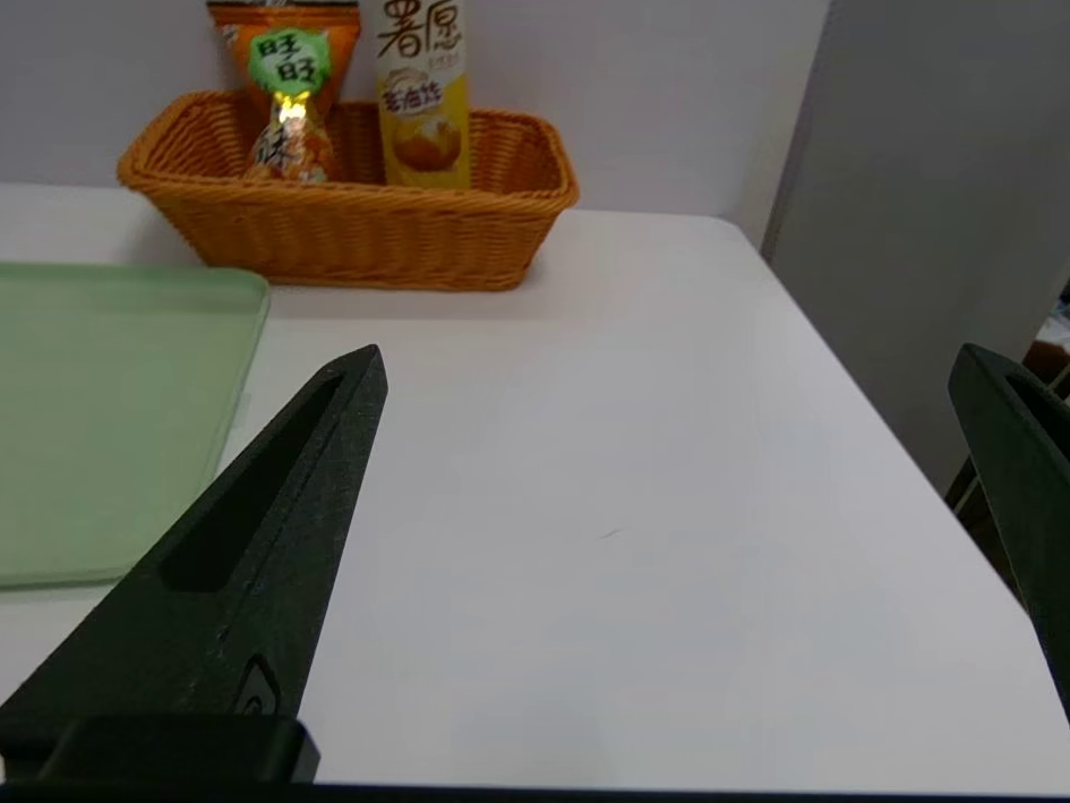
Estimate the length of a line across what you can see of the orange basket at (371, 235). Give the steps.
Actual size ≈ 26.9 cm
Opposite edges: (119, 178), (564, 208)
Size in pixels = sqrt((564 - 119)^2 + (208 - 178)^2) = 446 px
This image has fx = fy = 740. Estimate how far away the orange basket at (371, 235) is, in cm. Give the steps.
Depth = focal length * actual size / size in pixels = 740 * 26.9 / 446 = 44.6 cm
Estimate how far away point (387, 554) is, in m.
0.345
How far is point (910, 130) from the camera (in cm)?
73.5
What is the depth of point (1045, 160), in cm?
72.7
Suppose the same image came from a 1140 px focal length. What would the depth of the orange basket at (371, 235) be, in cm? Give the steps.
Depth = focal length * actual size / size in pixels = 1140 * 26.9 / 446 = 68.8 cm
